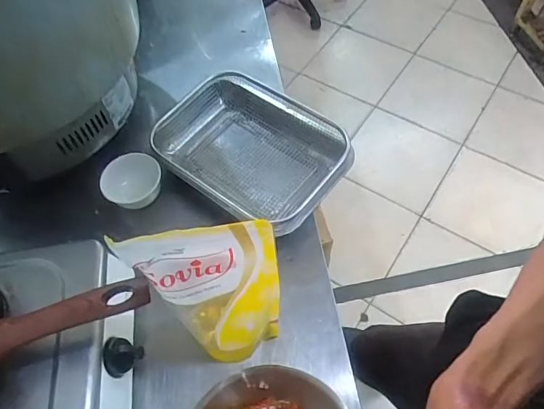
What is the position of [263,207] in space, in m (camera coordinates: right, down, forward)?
(-0.013, 0.004, 0.680)

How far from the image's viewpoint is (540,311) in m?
0.32

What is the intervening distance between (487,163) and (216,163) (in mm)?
1226

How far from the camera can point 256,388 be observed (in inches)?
20.28

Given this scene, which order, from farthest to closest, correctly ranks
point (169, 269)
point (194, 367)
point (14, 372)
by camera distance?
point (194, 367)
point (14, 372)
point (169, 269)

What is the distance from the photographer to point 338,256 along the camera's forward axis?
1396 millimetres

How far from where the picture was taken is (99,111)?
680 mm

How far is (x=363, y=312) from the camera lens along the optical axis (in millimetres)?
1356

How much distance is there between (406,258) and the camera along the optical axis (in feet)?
4.68

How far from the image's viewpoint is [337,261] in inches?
54.90

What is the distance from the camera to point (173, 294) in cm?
43.2

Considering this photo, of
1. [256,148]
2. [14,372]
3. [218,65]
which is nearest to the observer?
[14,372]

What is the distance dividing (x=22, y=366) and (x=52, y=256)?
0.419 ft

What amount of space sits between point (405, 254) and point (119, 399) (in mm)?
1110

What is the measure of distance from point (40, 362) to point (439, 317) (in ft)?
3.83

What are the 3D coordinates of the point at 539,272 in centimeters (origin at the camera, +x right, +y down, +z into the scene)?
(21.7, 5.5, 34.9)

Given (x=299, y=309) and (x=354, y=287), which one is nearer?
(x=299, y=309)

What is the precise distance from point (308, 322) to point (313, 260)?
9.0 cm

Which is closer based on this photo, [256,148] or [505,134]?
[256,148]

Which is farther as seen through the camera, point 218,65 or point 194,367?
point 218,65

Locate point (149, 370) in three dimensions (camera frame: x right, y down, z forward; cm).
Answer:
(-16.1, 21.7, 57.4)

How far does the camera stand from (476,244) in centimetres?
144.8

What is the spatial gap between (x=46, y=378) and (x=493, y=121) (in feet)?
5.65
